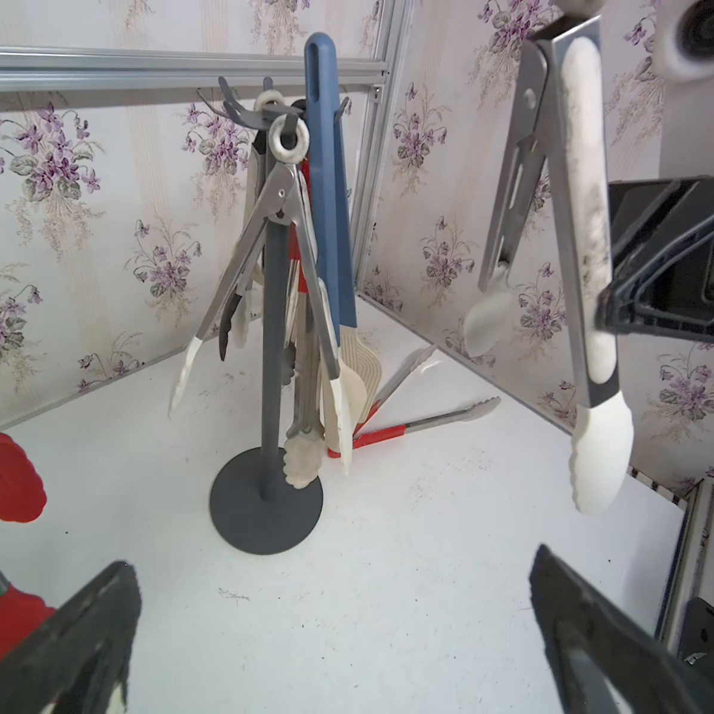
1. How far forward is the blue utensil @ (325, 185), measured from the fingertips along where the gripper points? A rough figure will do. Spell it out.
Two hundred two millimetres.
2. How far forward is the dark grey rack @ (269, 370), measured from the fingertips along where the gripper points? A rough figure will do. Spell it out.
Two hundred sixty-seven millimetres.
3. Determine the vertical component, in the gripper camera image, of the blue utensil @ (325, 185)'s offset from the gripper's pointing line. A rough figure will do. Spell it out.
Up by sixty-two millimetres.
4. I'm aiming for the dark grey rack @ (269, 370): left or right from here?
Left.
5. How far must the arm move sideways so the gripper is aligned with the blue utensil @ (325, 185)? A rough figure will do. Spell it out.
Left by seven millimetres.
